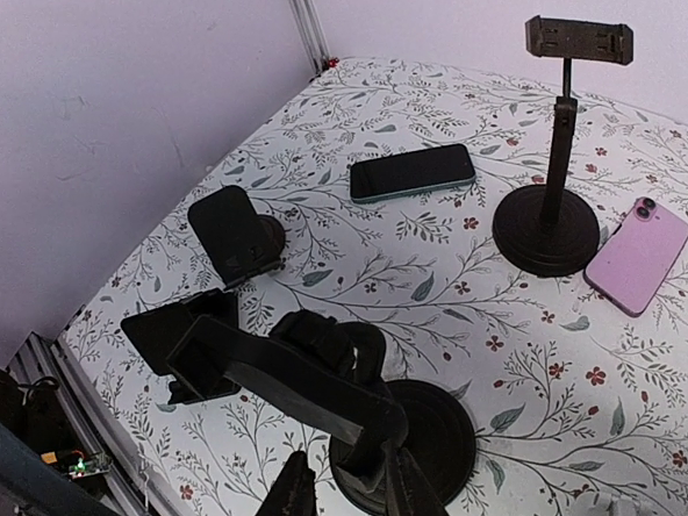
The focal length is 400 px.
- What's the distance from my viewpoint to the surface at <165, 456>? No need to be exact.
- Approximately 32 cm.
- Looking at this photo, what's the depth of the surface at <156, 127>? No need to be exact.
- Looks like 55 cm.
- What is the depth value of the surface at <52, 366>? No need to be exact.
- The depth is 42 cm.
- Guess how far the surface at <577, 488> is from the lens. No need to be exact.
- 22 cm or so.
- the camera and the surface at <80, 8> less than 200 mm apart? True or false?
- false
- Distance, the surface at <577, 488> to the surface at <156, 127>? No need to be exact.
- I get 68 cm.
